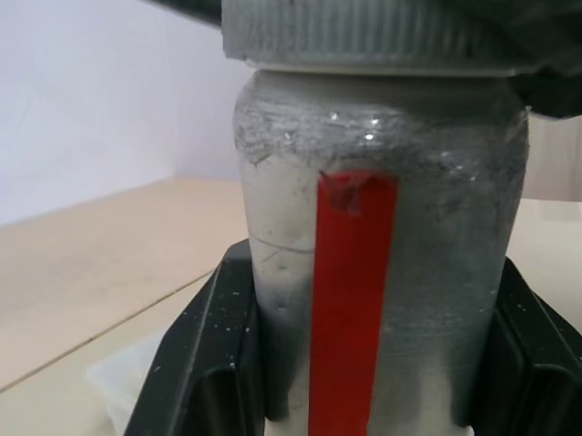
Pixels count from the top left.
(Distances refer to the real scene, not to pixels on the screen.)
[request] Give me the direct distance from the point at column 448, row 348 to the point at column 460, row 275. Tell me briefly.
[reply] approx 1.2 centimetres
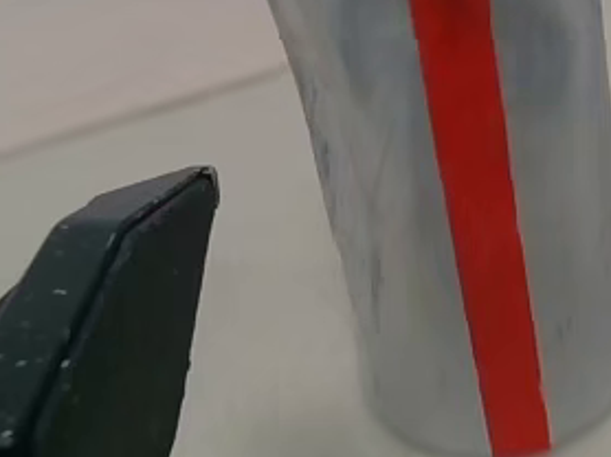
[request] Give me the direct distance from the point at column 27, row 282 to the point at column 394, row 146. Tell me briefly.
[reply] approx 5.3 centimetres
